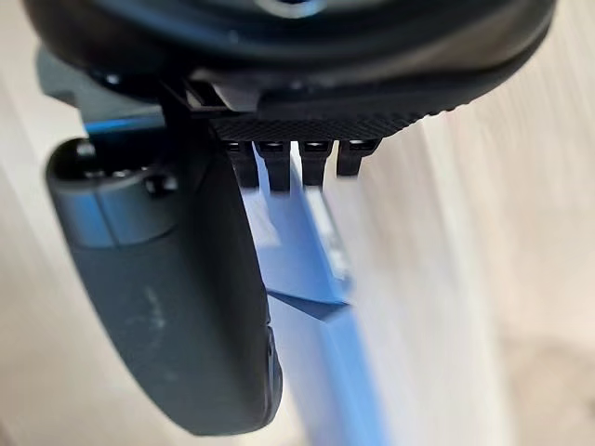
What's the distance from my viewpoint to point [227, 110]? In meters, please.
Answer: 0.060 m
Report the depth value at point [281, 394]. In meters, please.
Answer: 0.123 m
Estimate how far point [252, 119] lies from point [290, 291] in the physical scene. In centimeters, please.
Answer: 21.8 cm
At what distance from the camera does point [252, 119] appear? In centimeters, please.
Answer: 6.7 cm
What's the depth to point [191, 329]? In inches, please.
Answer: 2.5 in
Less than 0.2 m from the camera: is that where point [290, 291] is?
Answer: no
